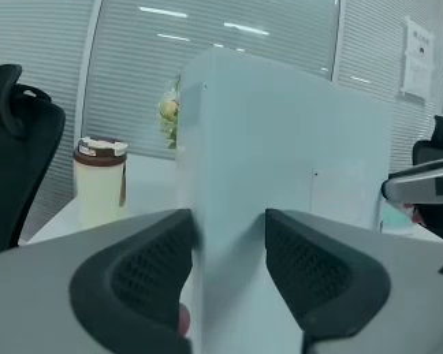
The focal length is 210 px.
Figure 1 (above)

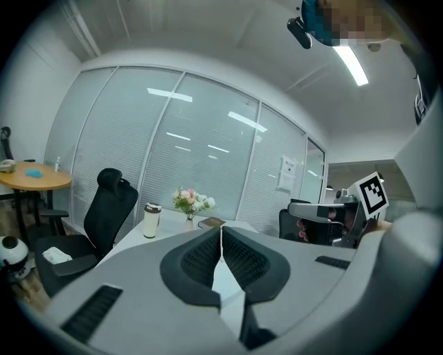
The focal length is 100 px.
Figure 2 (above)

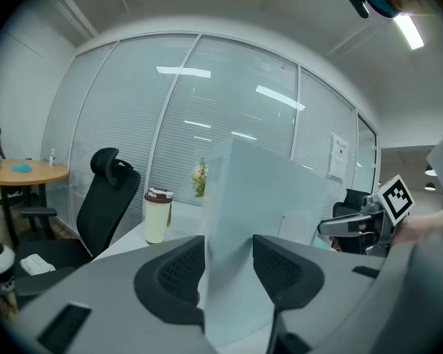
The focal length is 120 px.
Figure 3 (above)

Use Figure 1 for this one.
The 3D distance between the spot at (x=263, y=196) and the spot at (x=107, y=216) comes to 34.5 centimeters.
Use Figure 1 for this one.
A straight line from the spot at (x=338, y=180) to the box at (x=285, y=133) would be 6.5 centimeters long.
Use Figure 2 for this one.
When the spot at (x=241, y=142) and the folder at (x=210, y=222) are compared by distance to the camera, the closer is the folder at (x=210, y=222).
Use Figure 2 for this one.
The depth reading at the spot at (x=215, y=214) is 116.0 centimeters.
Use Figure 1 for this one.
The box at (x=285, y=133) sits 11.8 centimeters from the camera.
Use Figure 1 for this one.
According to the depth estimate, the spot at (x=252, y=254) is 13.1 centimeters from the camera.
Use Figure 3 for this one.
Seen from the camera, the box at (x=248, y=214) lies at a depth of 11.1 centimeters.
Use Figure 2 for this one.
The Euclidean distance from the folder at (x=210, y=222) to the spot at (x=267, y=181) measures 94.7 centimeters.
